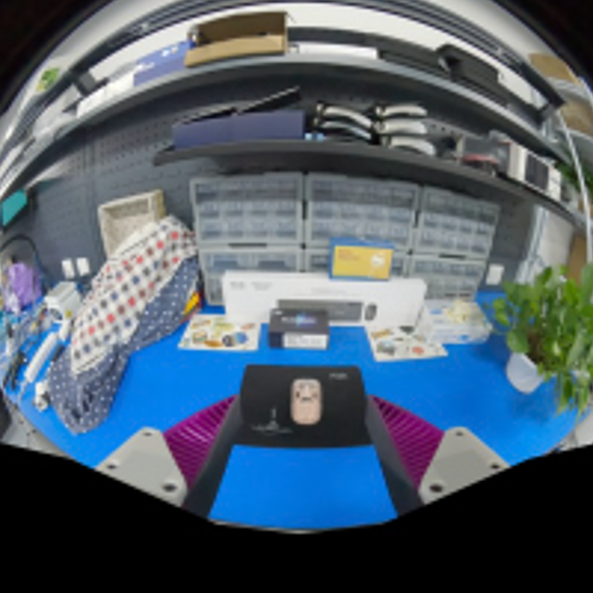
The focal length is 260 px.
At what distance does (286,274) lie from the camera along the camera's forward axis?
0.668 m

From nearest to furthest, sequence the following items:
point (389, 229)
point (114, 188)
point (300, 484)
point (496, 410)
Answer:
point (300, 484) < point (496, 410) < point (389, 229) < point (114, 188)

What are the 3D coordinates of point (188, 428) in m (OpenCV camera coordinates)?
(-0.053, 0.065, 0.108)

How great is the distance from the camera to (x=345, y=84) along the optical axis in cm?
53.7

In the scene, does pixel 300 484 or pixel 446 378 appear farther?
pixel 446 378

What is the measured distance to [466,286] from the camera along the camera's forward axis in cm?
70.0

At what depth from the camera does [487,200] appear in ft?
2.247

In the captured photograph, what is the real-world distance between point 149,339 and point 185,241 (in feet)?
0.997

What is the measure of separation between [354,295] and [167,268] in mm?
528

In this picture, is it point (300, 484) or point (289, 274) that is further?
point (289, 274)

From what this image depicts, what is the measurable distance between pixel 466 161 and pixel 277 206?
469 millimetres

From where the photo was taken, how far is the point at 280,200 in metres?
0.603

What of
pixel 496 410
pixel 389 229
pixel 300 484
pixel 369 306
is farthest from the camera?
pixel 369 306

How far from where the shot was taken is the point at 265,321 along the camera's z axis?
0.709 meters

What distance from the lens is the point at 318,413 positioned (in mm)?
448

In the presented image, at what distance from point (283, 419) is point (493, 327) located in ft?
2.383

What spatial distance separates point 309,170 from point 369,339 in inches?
20.02

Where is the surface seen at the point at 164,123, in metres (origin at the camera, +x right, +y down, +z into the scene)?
(-0.428, -0.561, 0.610)

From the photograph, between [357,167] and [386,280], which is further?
[357,167]

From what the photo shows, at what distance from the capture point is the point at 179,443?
0.307 feet

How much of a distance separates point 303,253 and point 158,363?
470 millimetres

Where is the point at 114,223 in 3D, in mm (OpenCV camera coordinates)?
(-683, -273, 763)

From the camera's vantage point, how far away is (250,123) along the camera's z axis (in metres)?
0.435
